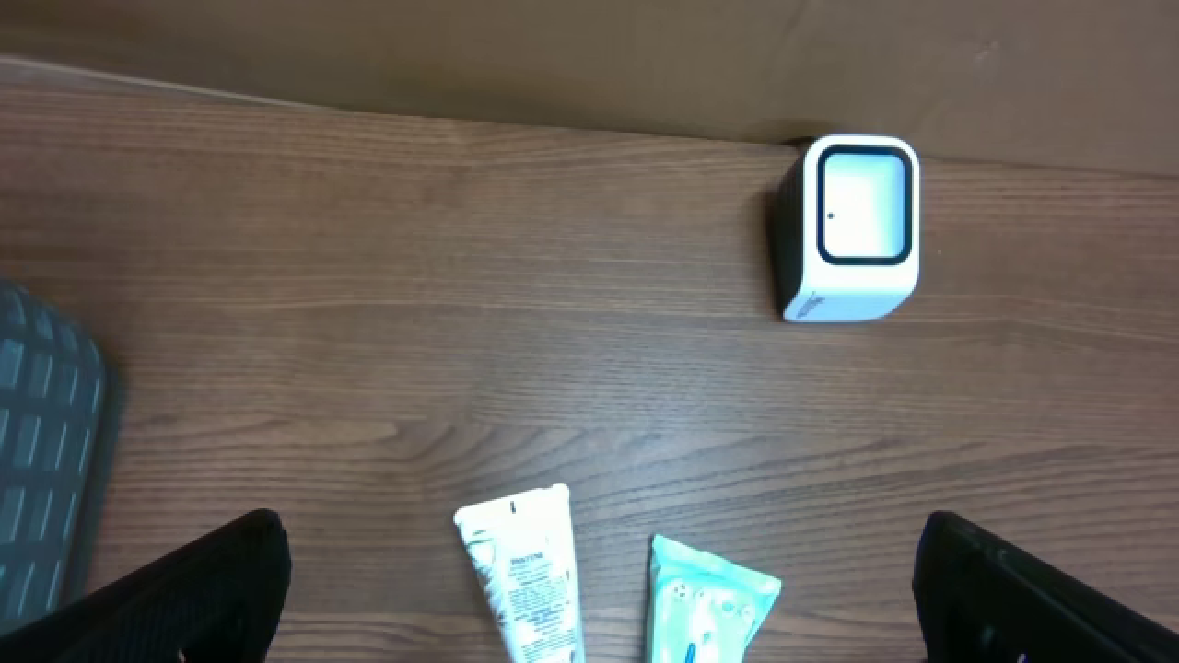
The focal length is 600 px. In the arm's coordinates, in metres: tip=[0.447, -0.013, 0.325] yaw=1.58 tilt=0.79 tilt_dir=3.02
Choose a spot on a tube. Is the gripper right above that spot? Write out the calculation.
Tube: pixel (513, 527)
Spot straight below the gripper: (527, 537)
Error right in the image ≈ -0.009 m
Error up in the image ≈ 0.006 m
Image right, in the arm's axes = (cos(yaw), sin(yaw)) = (cos(1.58), sin(1.58)) = (-0.009, 1.000)
Image up, in the arm's axes = (-sin(yaw), cos(yaw)) = (-1.000, -0.009)
Move = error right * image right + error up * image up = -0.009 * (-0.009, 1.000) + 0.006 * (-1.000, -0.009) = (-0.006, -0.009) m
Target = tip + move = (0.447, -0.013) + (-0.006, -0.009) = (0.441, -0.022) m
Distance to move = sqrt((-0.006)^2 + (-0.009)^2) = 0.011 m
Lined up (within 0.02 m)? 0.011 < 0.02, so yes
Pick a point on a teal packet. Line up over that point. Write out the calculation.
Teal packet: pixel (713, 597)
Spot straight below the gripper: (527, 537)
Error right in the image ≈ 0.123 m
Error up in the image ≈ -0.036 m
Image right, in the arm's axes = (cos(yaw), sin(yaw)) = (cos(1.58), sin(1.58)) = (-0.009, 1.000)
Image up, in the arm's axes = (-sin(yaw), cos(yaw)) = (-1.000, -0.009)
Move = error right * image right + error up * image up = 0.123 * (-0.009, 1.000) + (-0.036) * (-1.000, -0.009) = (0.035, 0.123) m
Target = tip + move = (0.447, -0.013) + (0.035, 0.123) = (0.482, 0.110) m
Distance to move = sqrt(0.035^2 + 0.123^2) = 0.128 m
Lined up before the move (within 0.02 m)? 0.128 >= 0.02, so no
